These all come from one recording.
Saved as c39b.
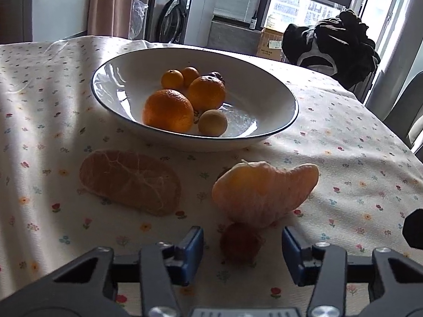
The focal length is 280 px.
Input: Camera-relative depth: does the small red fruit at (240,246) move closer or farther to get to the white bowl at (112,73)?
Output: Farther
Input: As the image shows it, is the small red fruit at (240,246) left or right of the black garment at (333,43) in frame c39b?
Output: Left
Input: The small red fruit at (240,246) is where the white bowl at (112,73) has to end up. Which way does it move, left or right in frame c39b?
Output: Right
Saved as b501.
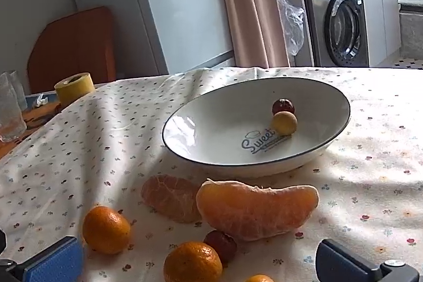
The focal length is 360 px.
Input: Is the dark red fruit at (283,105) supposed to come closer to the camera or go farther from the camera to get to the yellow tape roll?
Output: Farther
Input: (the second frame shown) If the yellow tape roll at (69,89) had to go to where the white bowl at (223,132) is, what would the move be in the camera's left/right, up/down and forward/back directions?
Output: Right: 291 mm, then down: 102 mm, then back: 259 mm
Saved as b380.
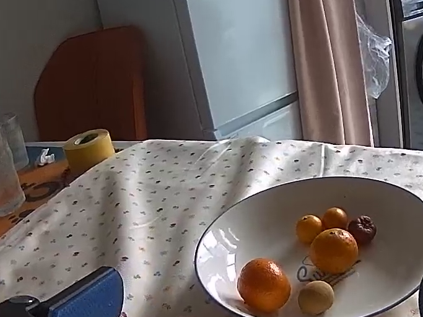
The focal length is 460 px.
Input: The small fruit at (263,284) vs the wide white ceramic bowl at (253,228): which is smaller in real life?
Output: The small fruit
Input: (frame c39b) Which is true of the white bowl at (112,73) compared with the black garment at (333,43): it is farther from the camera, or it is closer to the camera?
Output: Closer
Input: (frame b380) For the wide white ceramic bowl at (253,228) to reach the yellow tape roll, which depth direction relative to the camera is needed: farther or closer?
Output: Farther
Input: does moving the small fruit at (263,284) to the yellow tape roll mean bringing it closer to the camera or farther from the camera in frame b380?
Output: Farther
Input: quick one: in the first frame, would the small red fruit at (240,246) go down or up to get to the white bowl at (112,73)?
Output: Up
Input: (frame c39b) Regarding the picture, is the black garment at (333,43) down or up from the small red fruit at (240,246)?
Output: Up
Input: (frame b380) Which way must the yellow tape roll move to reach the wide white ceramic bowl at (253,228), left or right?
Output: Right
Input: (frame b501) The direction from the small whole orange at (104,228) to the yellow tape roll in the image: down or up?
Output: Up
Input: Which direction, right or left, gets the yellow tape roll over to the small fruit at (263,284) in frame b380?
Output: Right
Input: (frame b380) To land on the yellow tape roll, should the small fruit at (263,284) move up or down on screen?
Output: Up
